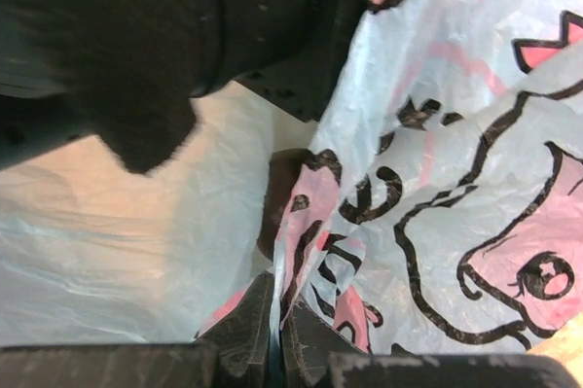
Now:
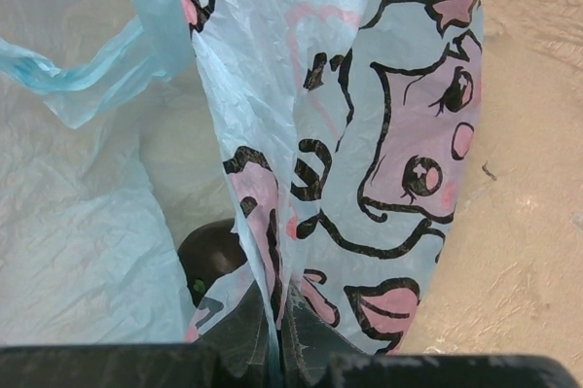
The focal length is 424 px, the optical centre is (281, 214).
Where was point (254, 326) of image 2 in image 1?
on the gripper
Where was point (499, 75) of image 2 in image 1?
out of view
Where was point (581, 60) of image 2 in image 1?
out of view
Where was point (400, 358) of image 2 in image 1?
on the gripper
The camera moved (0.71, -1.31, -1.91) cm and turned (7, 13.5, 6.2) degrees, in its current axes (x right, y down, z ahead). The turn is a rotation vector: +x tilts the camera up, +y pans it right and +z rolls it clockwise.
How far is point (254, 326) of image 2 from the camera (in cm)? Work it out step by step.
Match in image 1: it moves with the camera, so can't triangulate
Estimated depth ~ 9.4 cm
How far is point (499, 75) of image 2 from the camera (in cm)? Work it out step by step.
Match in image 1: out of view, so can't triangulate
Estimated depth ~ 30.1 cm
